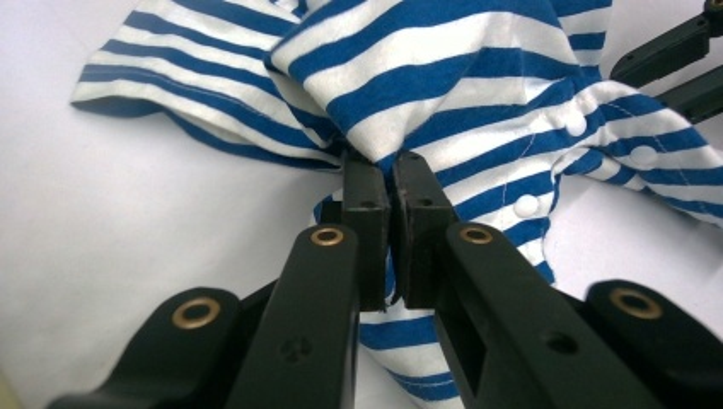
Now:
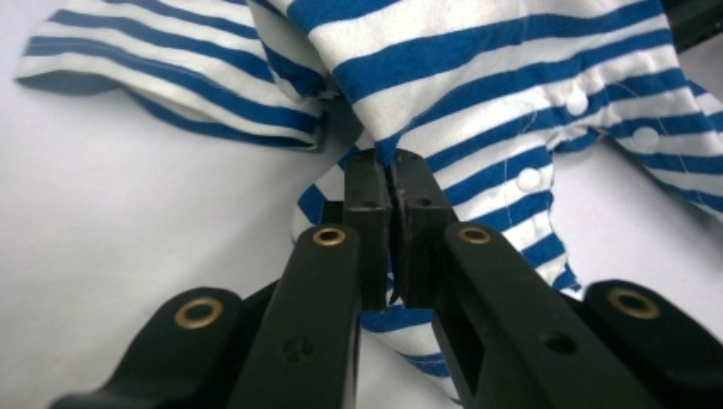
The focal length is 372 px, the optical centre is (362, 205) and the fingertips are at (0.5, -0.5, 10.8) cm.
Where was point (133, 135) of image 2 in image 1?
[173, 155]
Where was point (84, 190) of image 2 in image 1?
[126, 205]
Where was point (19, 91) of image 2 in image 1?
[74, 113]
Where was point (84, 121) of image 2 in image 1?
[130, 142]
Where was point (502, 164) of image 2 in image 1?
[500, 188]
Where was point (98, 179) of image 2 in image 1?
[139, 196]
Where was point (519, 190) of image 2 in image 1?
[516, 215]
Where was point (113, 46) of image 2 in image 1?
[159, 74]
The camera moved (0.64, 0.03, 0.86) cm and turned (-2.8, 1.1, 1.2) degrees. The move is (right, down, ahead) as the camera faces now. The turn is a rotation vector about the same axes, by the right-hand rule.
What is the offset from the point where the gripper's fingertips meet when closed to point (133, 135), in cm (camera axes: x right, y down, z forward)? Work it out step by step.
Match in image 1: (173, 155)
Lens distortion: small
With the camera's turn undone = (173, 155) rotated by (2.8, -1.1, -1.2) degrees = (161, 140)
Shift in x = 161 − 133 = 28 px
Pixels from centre = 161 − 362 = -201 px
Depth = (focal length × move right − pixels from centre × move ahead) ÷ shift = (372 × 0.64 − (-201) × 0.86) ÷ 28 = (238.08 − (-172.86)) ÷ 28 = 410.94 ÷ 28 = 14.7 cm
Right of the camera = (x − centre x) × depth ÷ focal length = (133 − 362) × 14.7 ÷ 372 = -9.0 cm
Down from the camera = (y − centre y) × depth ÷ focal length = (135 − 205) × 14.7 ÷ 372 = -2.8 cm
Offset = (right, down, depth) − fingertips = (-9.0, -2.8, 14.7) − (0.5, -0.5, 10.8) = (-9.5, -2.3, 3.9) cm
Between the fingers? no
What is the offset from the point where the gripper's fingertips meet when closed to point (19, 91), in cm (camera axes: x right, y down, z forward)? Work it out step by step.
Match in image 1: (74, 113)
Lens distortion: small
With the camera's turn undone = (74, 113) rotated by (2.8, -1.1, -1.2) degrees = (56, 98)
Shift in x = 56 − 19 = 37 px
Pixels from centre = 56 − 362 = -306 px
Depth = (focal length × move right − pixels from centre × move ahead) ÷ shift = (372 × 0.64 − (-306) × 0.86) ÷ 37 = (238.08 − (-263.16)) ÷ 37 = 501.24 ÷ 37 = 13.5 cm
Right of the camera ≈ -12.6 cm
Down from the camera ≈ -4.2 cm
Offset = (right, down, depth) − fingertips = (-12.6, -4.2, 13.5) − (0.5, -0.5, 10.8) = (-13.1, -3.7, 2.7) cm
Between the fingers? no
